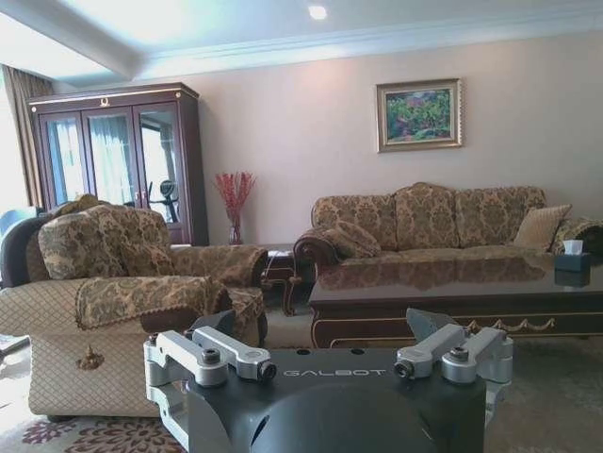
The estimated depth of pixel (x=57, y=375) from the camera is 1.7m.
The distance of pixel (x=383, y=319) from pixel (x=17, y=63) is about 3.8m.
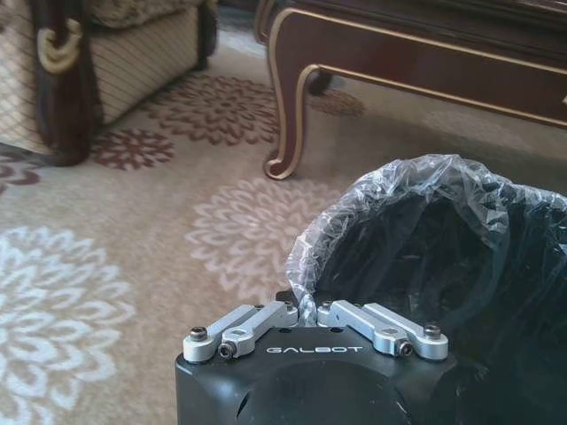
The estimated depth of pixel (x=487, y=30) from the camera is 0.6m.
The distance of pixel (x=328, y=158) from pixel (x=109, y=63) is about 0.6m.
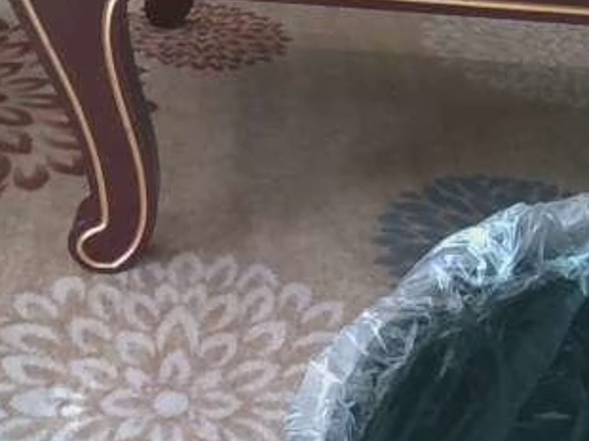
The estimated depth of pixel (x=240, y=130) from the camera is 1.1m.
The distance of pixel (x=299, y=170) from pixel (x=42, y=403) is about 0.5m.
